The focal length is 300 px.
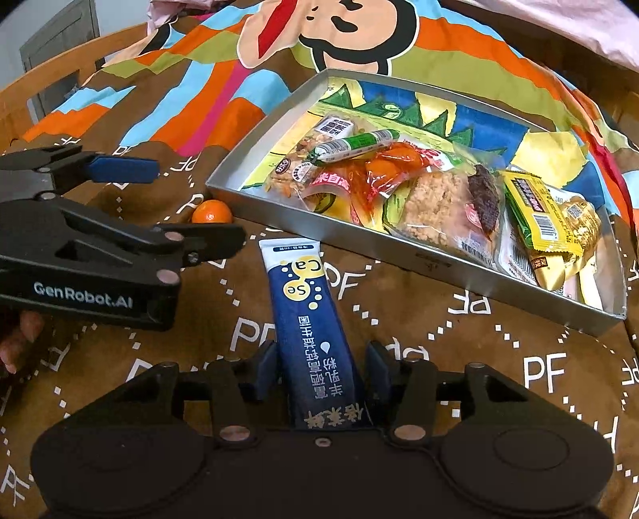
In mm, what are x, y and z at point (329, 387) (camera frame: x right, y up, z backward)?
(3, -50, -125)

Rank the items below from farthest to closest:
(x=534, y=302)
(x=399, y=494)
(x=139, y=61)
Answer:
(x=139, y=61)
(x=534, y=302)
(x=399, y=494)

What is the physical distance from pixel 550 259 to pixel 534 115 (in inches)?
10.99

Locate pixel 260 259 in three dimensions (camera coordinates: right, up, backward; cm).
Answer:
(-4.5, 1.1, -21.1)

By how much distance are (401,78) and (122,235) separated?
0.406m

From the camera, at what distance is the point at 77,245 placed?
7.1cm

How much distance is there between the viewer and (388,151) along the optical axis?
22.8 cm

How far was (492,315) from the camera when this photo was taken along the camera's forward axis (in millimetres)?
178

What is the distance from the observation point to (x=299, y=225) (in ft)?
0.717

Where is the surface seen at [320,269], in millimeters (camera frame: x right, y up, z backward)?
(-1, 4, -191)

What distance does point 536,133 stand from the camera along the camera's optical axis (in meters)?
0.271

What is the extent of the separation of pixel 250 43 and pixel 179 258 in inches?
17.17

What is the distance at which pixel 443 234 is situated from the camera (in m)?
0.195

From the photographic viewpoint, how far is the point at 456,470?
0.138ft

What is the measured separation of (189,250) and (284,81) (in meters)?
0.300

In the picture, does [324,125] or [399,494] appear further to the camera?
[324,125]

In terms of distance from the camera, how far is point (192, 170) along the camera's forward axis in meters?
0.250

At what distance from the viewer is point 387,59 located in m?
0.342

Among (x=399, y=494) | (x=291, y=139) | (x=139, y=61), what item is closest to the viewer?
(x=399, y=494)

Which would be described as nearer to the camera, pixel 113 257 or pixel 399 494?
pixel 399 494

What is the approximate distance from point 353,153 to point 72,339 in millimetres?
245

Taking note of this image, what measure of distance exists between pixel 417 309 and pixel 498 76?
0.395 m

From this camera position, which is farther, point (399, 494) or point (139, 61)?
point (139, 61)
